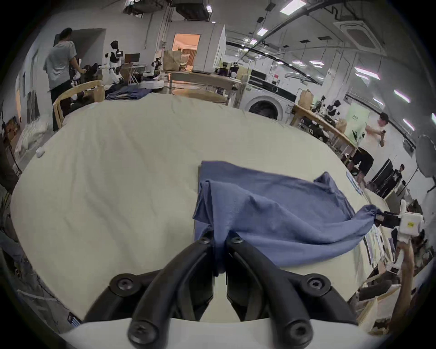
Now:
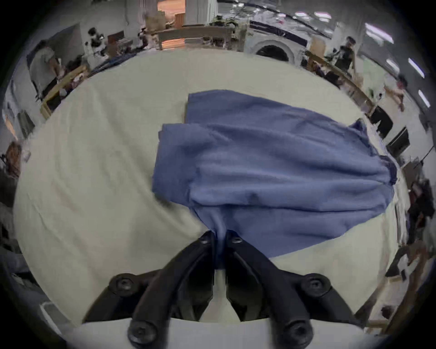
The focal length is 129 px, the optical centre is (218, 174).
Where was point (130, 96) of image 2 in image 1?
[156, 148]
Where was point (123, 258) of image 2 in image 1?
[161, 254]
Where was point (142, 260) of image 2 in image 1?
[174, 255]
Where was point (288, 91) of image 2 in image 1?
[267, 155]
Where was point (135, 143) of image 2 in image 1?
[167, 190]
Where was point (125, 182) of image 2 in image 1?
[163, 213]
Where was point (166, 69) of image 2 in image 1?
[180, 126]
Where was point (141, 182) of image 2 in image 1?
[174, 214]
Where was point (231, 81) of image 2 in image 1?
[227, 149]
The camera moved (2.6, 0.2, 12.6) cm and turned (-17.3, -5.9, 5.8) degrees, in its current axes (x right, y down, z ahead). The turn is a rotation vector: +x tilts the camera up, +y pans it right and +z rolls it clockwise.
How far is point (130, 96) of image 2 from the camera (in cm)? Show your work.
In image 1: (156, 148)
Lens distortion: too large to triangulate
Depth: about 19.4 cm
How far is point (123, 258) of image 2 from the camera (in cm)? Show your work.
In image 1: (161, 254)
Lens distortion: too large to triangulate
Depth: about 8.1 cm
